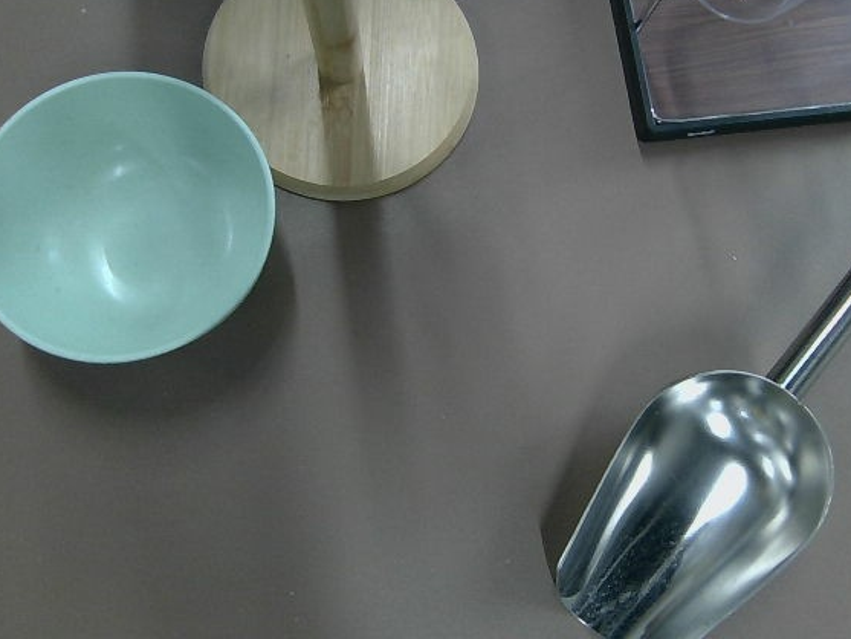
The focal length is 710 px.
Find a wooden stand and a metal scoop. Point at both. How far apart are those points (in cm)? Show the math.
Wooden stand: at (341, 51), depth ≈ 34.8 cm
Metal scoop: at (715, 489), depth ≈ 34.1 cm
Difference across the image ≈ 28.0 cm
Depth difference = 34.8 - 34.1 = 0.7 cm
Straight-line distance = sqrt(difference across the image^2 + depth difference^2) = sqrt(28.0^2 + 0.7^2) = 28.0 cm
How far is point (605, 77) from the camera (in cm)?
40.6
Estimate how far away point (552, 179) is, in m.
0.391
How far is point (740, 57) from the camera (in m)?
0.410
